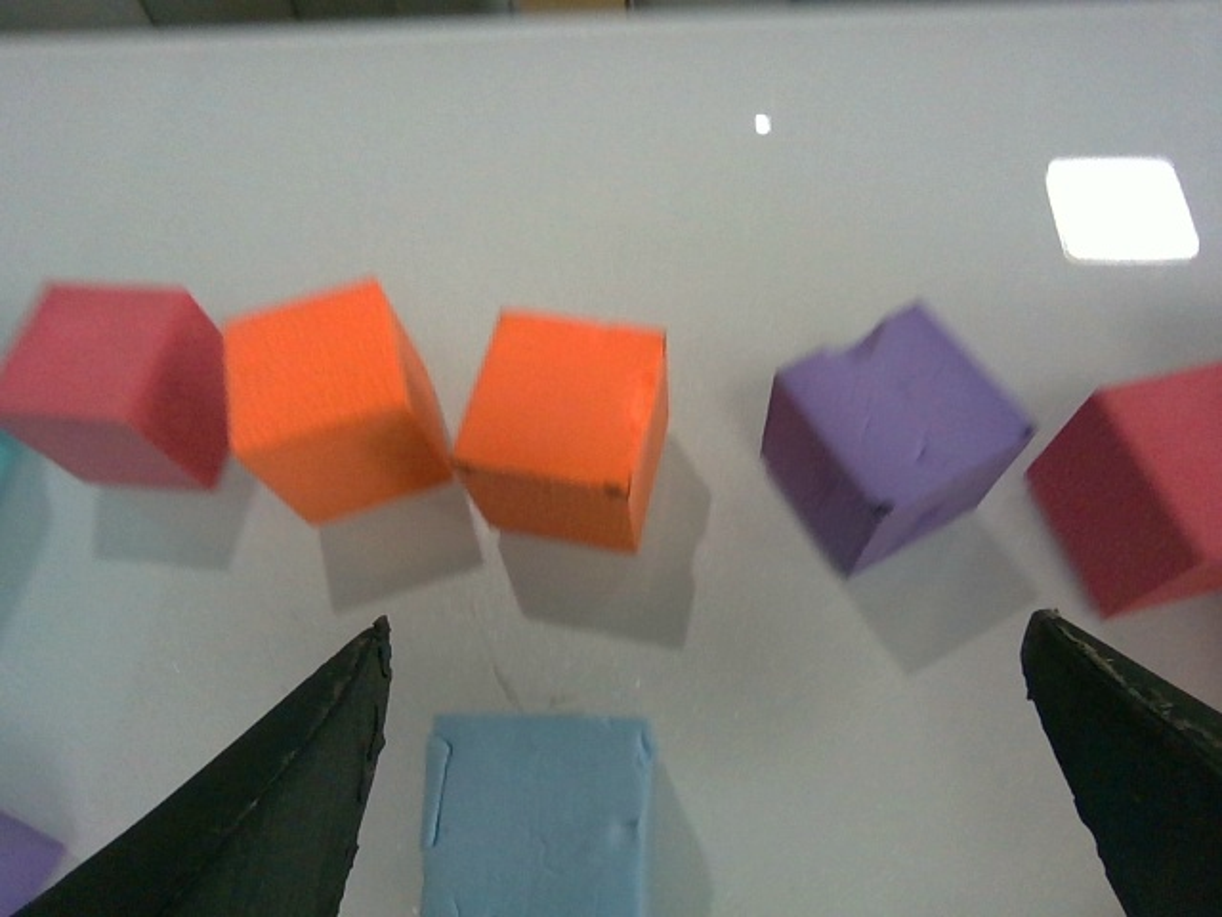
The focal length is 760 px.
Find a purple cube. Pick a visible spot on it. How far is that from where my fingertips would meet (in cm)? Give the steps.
Where the fingertips would meet: at (671, 638), depth ~ 10.0 cm
Purple cube: at (892, 434), depth ~ 23.0 cm
Forward = object depth - fingertip depth = 23.0 - 10.0 = 13.0 cm
Right of the fingertips ~ 7.7 cm
Down from the fingertips ~ -3.3 cm
Straight-line distance = sqrt(forward**2 + right**2 + down**2) = sqrt(13.0**2 + 7.7**2 + (-3.3)**2) = 15.5 cm
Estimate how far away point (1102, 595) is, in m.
0.262
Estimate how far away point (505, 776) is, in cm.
19.1
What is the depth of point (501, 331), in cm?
25.3
